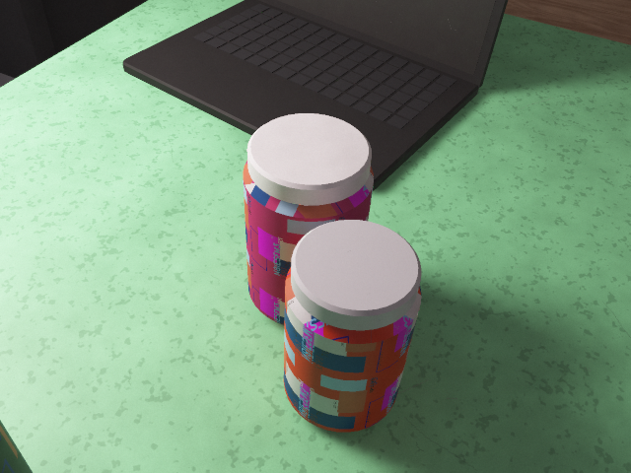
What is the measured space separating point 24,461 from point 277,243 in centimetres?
17.0

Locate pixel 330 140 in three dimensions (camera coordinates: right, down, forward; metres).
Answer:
(0.009, -0.056, 0.367)

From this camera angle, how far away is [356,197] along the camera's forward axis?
1.175 ft

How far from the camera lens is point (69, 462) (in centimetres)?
35.3

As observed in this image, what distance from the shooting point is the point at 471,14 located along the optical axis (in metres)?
0.606

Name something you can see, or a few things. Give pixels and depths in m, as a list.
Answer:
- jar [299,194]: 0.341 m

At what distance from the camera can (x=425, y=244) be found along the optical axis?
0.489 m

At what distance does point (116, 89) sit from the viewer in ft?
2.050

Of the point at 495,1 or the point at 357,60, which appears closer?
the point at 495,1

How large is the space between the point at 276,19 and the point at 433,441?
0.522 metres

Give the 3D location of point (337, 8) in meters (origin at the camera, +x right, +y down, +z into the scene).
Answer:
(0.024, -0.252, 0.693)

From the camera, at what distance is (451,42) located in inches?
24.91

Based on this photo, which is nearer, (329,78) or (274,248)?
(274,248)

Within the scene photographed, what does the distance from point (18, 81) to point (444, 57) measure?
0.430m

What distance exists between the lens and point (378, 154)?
54.9 cm

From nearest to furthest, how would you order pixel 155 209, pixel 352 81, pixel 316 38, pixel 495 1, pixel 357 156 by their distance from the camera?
pixel 357 156 → pixel 155 209 → pixel 495 1 → pixel 352 81 → pixel 316 38

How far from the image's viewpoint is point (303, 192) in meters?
0.339

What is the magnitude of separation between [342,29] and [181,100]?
20.9cm
